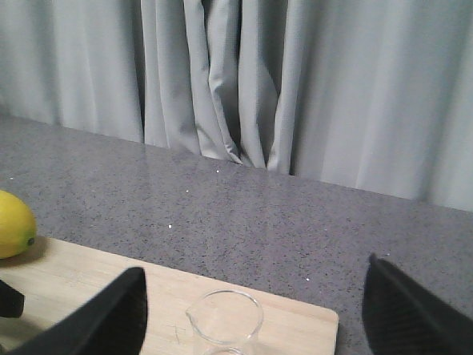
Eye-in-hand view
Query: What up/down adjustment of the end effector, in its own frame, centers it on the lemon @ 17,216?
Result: down: 0.088 m
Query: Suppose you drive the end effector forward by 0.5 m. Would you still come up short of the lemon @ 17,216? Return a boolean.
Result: false
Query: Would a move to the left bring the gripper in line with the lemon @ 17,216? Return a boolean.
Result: true
